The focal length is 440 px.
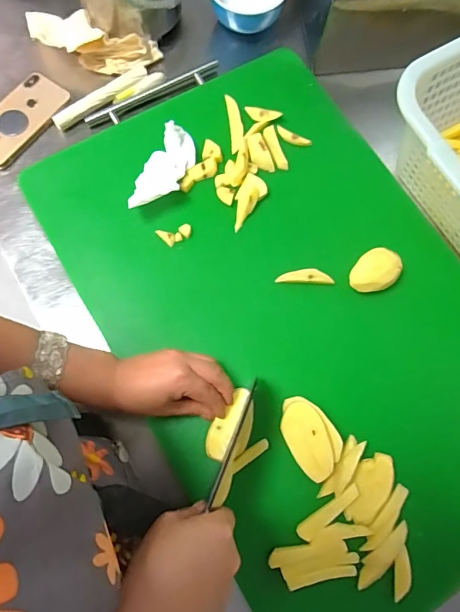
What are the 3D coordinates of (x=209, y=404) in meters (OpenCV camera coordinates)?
(-0.020, 0.099, 0.439)

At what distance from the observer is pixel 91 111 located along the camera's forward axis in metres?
0.574

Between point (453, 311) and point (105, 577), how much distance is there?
0.439 meters

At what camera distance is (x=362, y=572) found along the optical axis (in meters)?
0.423

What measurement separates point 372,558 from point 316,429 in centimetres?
13.2

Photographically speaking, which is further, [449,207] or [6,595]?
[449,207]

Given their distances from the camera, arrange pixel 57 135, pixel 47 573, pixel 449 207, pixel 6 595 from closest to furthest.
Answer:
pixel 6 595, pixel 47 573, pixel 449 207, pixel 57 135

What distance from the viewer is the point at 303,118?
1.889ft

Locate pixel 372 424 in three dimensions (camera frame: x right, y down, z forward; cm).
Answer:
(15.3, 12.6, 46.8)

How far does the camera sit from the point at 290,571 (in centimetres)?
41.9

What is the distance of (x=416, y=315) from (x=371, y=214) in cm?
14.0

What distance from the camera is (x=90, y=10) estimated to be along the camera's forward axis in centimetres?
59.3

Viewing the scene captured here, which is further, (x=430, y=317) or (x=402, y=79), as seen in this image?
(x=430, y=317)

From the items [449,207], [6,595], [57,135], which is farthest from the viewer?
[57,135]

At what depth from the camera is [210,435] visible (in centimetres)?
45.9

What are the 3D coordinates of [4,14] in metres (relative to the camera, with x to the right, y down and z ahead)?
(-0.331, -0.430, 0.644)

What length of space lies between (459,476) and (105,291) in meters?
0.439

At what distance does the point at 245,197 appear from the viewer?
0.527m

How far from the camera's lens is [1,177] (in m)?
0.557

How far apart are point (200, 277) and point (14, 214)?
0.249m

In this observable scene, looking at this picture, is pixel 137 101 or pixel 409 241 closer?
pixel 409 241

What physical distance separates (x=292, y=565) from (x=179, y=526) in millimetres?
157

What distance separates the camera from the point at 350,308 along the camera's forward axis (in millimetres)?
499
